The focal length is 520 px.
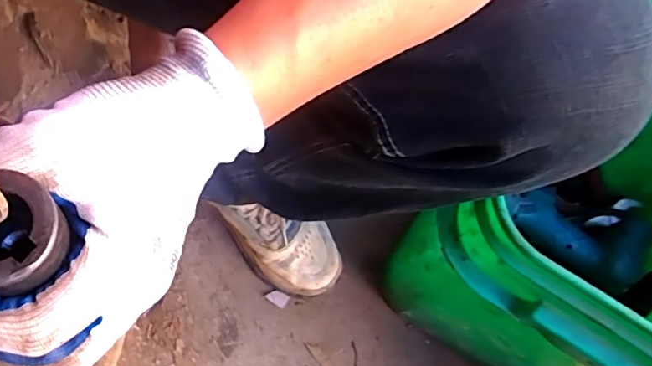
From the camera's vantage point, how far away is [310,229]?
2.115ft

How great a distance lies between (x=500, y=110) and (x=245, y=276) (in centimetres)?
45.6

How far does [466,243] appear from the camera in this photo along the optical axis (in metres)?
0.441

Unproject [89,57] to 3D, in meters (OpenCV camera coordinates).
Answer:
(-0.313, -0.166, 0.660)

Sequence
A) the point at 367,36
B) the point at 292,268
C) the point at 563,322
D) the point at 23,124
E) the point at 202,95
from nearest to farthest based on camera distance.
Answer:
the point at 23,124
the point at 202,95
the point at 367,36
the point at 563,322
the point at 292,268

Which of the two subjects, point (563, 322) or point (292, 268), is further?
point (292, 268)

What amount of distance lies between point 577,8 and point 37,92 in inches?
23.97

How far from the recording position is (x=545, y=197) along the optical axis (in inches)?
24.89

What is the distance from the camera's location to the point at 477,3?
26.2 cm

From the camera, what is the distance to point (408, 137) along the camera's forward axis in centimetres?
30.4

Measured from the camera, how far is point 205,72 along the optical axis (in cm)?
20.6

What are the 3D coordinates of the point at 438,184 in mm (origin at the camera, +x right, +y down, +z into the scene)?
(67, 3, 346)

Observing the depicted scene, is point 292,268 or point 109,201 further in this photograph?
point 292,268

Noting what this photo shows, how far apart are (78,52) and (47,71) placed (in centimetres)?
4.8

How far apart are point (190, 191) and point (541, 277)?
271mm

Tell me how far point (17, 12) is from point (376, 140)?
59.7cm

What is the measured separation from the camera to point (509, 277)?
419mm

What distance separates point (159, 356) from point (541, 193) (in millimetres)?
481

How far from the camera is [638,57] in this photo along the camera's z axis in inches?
10.57

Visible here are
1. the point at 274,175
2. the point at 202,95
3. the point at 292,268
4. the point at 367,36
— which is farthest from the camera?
the point at 292,268

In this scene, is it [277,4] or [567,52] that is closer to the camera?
[277,4]

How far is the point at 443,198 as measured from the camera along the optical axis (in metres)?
0.383

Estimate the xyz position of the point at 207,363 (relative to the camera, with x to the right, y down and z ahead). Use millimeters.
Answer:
(-148, 226, 614)
